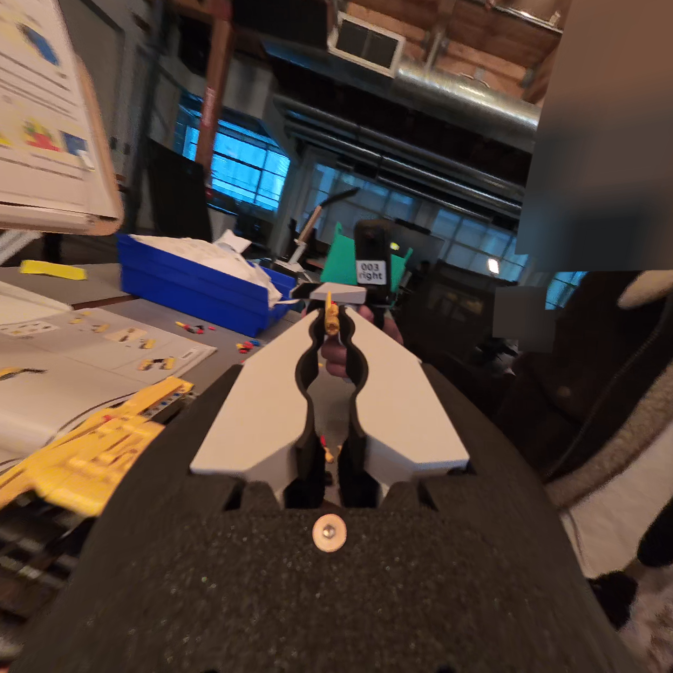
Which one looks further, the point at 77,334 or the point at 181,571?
the point at 77,334

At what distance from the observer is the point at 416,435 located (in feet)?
0.234

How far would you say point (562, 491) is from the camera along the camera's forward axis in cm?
29.5

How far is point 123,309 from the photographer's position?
1.512 feet

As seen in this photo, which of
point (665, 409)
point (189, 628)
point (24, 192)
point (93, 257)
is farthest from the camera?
point (93, 257)

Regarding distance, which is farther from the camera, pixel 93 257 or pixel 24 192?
pixel 93 257

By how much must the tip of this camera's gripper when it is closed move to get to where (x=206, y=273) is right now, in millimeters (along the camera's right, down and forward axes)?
(-227, -96, 339)

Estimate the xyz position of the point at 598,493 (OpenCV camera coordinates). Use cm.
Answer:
(24.7, 14.8, 26.6)

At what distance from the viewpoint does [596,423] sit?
282 mm

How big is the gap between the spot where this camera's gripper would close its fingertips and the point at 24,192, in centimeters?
38.1

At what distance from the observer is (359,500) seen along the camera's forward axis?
0.246m

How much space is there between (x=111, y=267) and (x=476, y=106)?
371.5cm

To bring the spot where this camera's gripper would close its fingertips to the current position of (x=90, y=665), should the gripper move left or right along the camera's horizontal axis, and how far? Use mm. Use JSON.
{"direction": "left", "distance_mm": 32}

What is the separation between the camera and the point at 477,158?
190.11 inches

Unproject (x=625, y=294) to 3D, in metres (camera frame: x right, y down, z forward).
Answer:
(0.274, -0.040, 0.268)

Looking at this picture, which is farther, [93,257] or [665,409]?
[93,257]

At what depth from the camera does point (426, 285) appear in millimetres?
1397

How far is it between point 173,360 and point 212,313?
164mm

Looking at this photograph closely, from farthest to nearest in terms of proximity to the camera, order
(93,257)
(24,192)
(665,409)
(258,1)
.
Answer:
(93,257), (258,1), (24,192), (665,409)

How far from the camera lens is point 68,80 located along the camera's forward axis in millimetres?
347

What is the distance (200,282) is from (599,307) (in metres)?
0.564

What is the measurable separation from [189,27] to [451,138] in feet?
13.999

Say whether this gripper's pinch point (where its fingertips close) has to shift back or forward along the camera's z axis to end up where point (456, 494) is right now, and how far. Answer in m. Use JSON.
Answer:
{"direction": "back", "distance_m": 0.093}

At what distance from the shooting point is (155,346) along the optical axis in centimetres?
39.0

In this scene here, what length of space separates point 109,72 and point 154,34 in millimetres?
4725

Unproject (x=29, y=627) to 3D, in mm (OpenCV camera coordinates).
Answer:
(-116, 111, 107)

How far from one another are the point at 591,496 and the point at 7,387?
513mm
